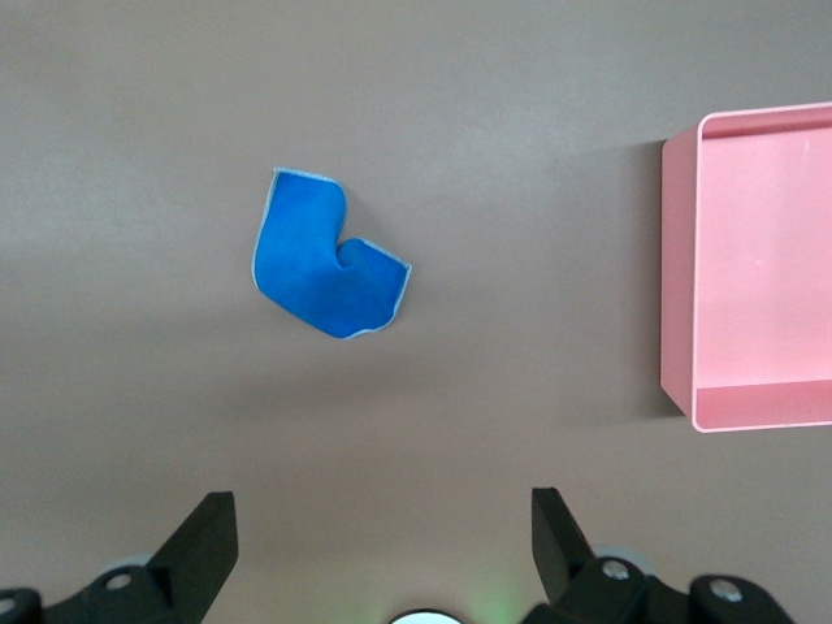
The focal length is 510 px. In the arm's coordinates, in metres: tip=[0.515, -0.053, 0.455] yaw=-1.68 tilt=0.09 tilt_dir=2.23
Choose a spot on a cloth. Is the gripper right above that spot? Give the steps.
Cloth: at (323, 272)
Where the gripper would land: (431, 295)
Offset right in the picture: about -0.113 m
Offset up in the picture: about 0.036 m
Picture right, in the arm's axes = (cos(yaw), sin(yaw)) = (cos(-1.68), sin(-1.68)) = (-0.109, -0.994)
Picture up, in the arm's axes = (-sin(yaw), cos(yaw)) = (0.994, -0.109)
Move = offset right * picture right + offset up * picture up = -0.113 * (-0.109, -0.994) + 0.036 * (0.994, -0.109) = (0.048, 0.108) m
Goal = tip + move = (0.515, -0.053) + (0.048, 0.108) = (0.563, 0.055) m
Distance to move = sqrt(0.048^2 + 0.108^2) = 0.118 m
Lined up (within 0.02 m)? 0.118 >= 0.02, so no
